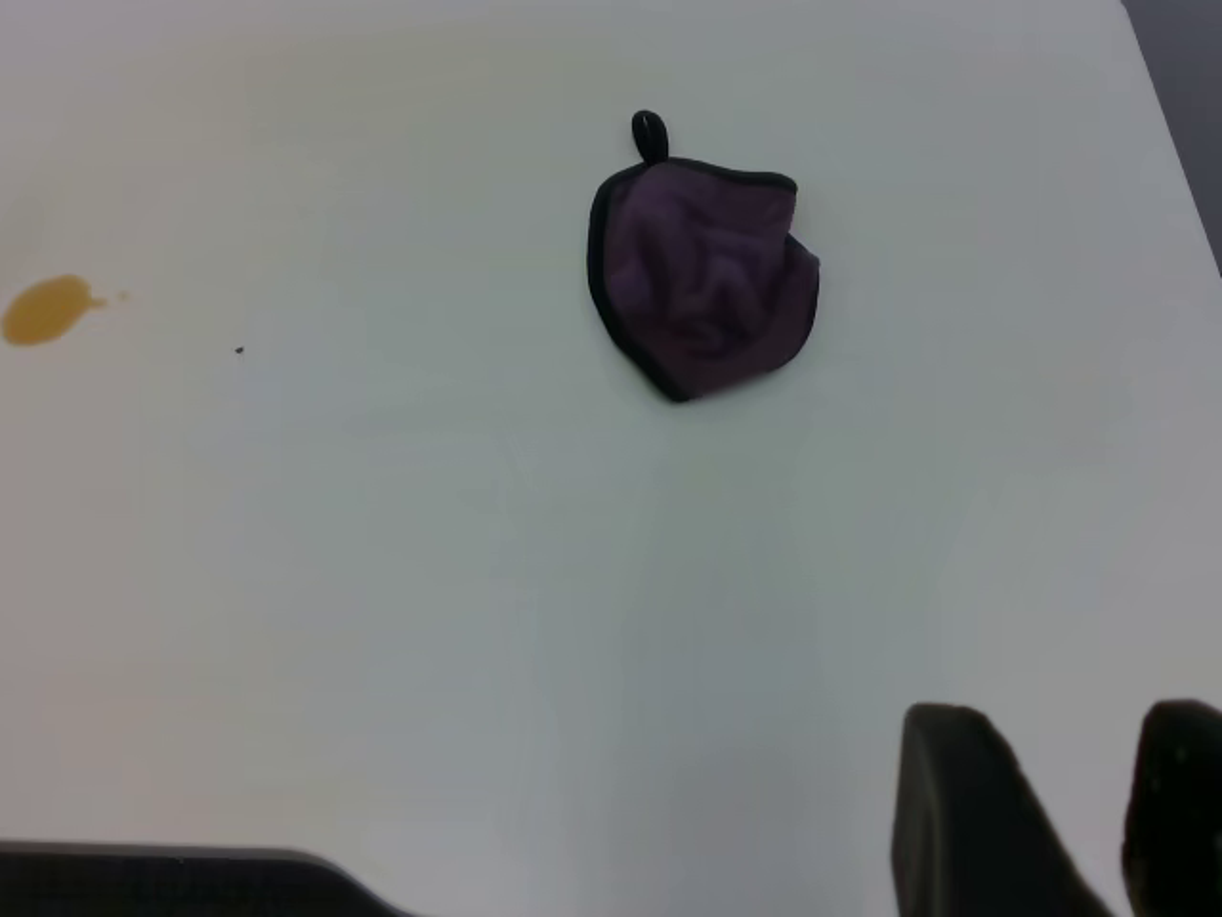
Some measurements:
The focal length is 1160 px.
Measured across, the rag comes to 0.13 m.
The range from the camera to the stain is 0.59 m.
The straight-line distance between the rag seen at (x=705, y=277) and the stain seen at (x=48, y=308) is 0.33 m.
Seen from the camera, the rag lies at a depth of 0.60 m.
